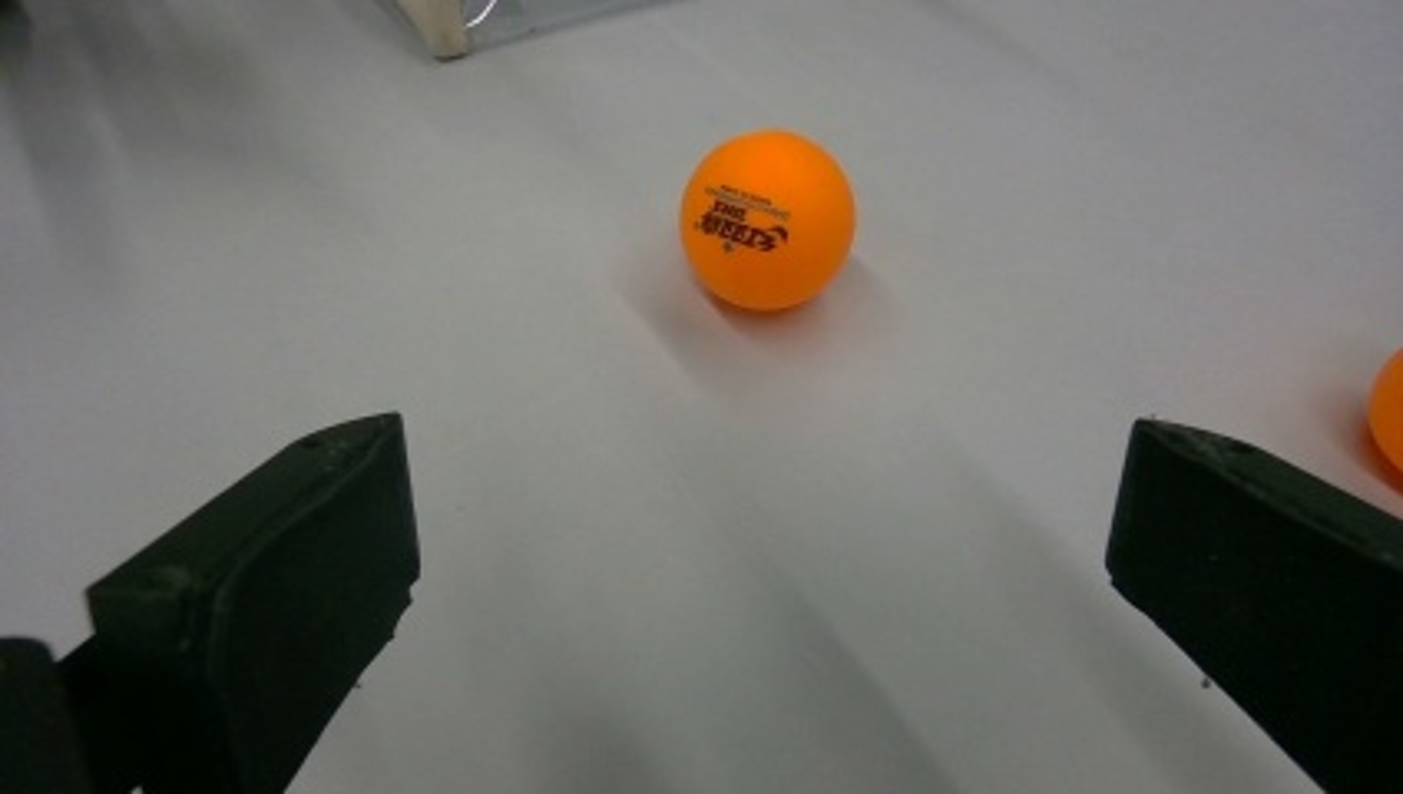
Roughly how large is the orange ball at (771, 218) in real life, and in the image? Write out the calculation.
Physical span ~ 3.7 cm
Endpoints: (687, 247), (853, 192)
Apparent span = sqrt((853 - 687)**2 + (247 - 192)**2) = 175 px
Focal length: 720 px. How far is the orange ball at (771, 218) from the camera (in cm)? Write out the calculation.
Depth = focal length * physical span / apparent span = 720 * 3.7 / 175 = 15.2 cm
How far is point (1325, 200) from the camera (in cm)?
21.5
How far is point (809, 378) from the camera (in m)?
0.17
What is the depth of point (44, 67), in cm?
22.0
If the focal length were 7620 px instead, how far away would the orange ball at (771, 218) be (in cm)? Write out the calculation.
Depth = focal length * physical span / apparent span = 7620 * 3.7 / 175 = 161.1 cm
